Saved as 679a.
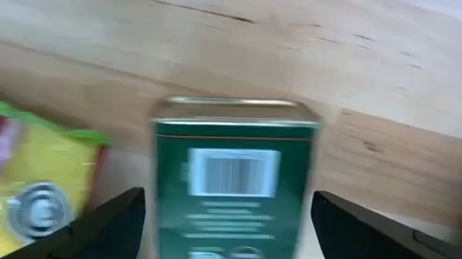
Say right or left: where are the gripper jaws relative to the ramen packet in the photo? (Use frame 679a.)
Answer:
right
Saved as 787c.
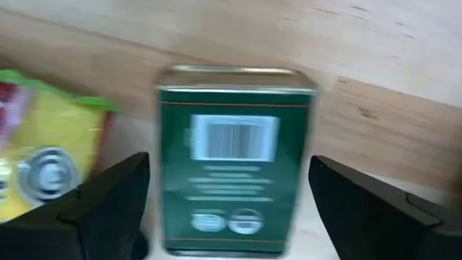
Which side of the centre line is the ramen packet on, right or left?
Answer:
left
